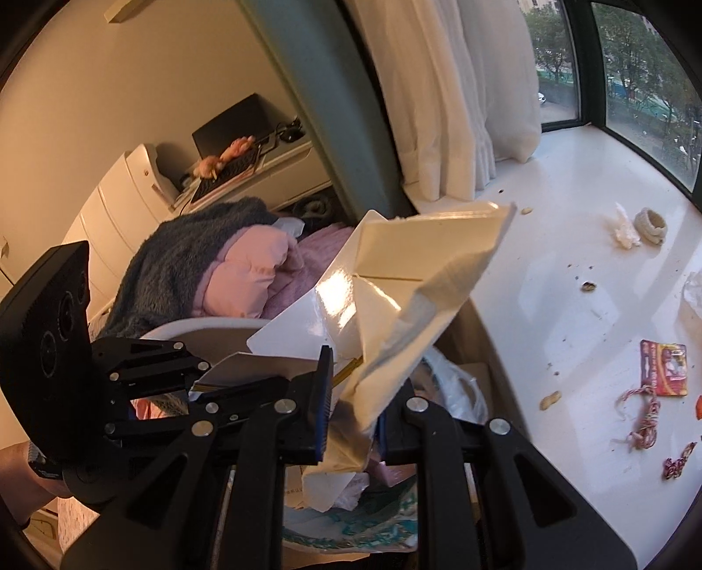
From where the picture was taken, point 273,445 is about 61 millimetres away.
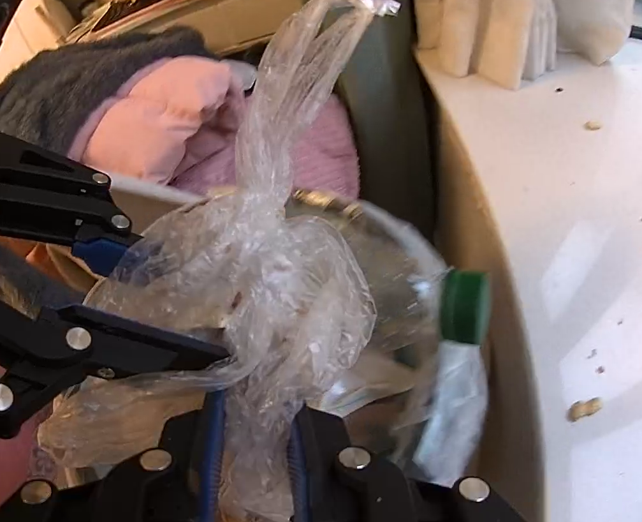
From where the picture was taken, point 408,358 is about 197 millimetres away.
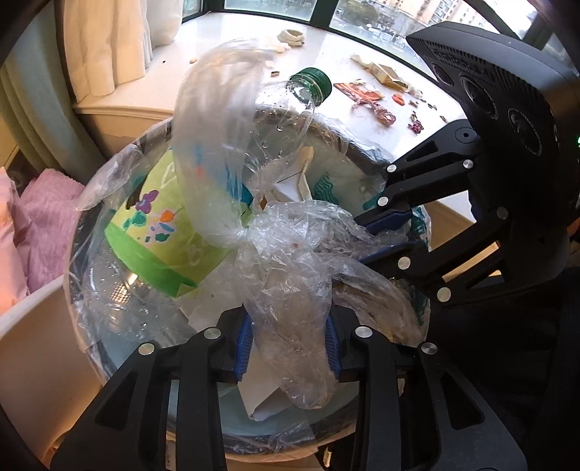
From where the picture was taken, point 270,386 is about 90 millimetres away.
